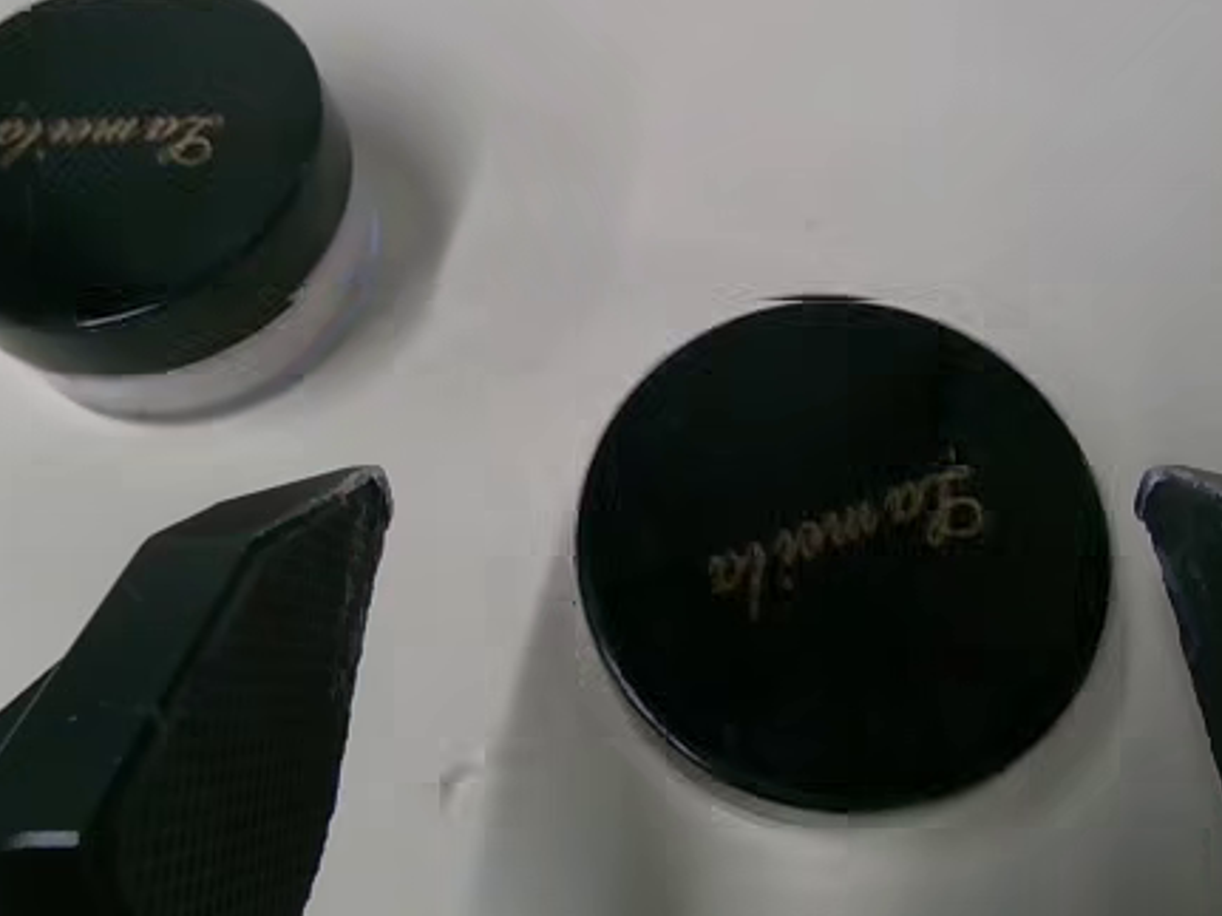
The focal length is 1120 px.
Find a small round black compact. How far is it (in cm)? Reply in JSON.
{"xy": [846, 526], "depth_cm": 10.5}
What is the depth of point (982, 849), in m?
0.113
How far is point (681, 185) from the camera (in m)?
0.155
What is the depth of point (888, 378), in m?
0.112
